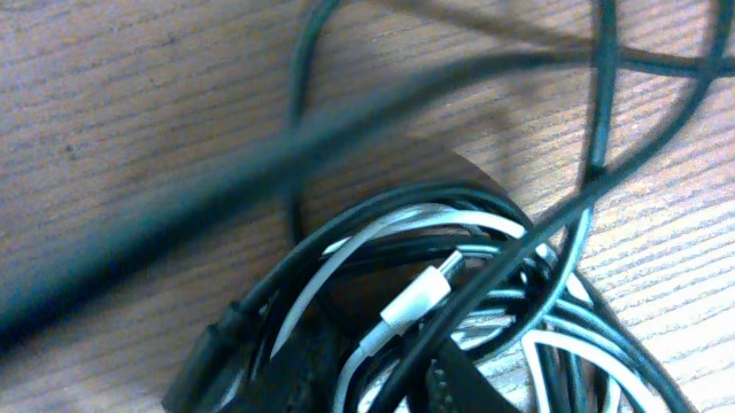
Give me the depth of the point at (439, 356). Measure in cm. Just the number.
7.2
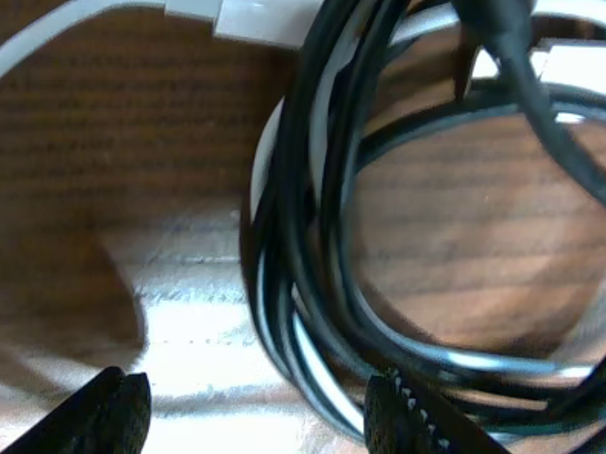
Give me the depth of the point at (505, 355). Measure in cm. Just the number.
13.4
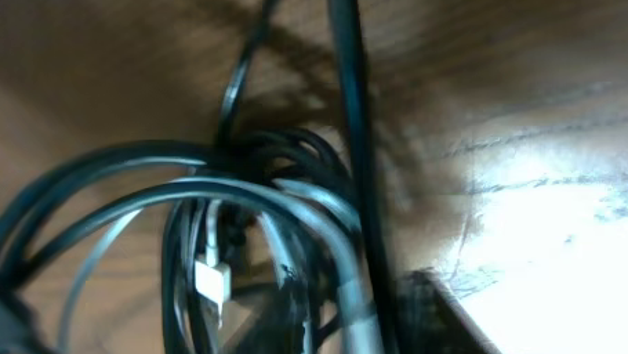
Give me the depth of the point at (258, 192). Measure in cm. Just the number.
14.0
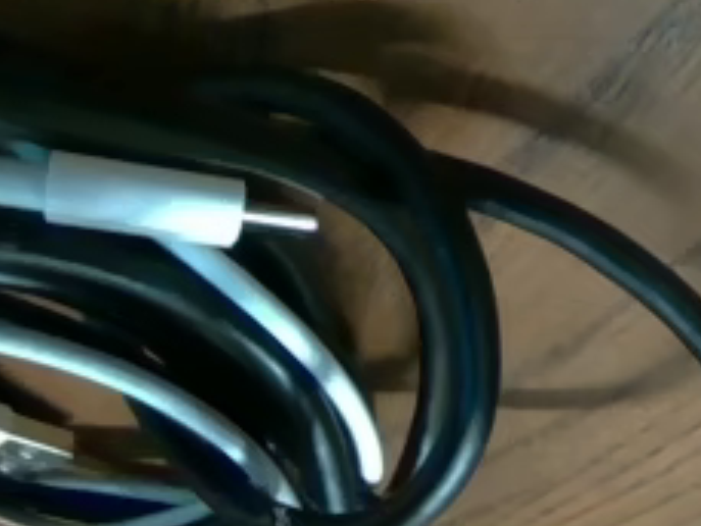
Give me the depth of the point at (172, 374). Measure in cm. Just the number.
11.2
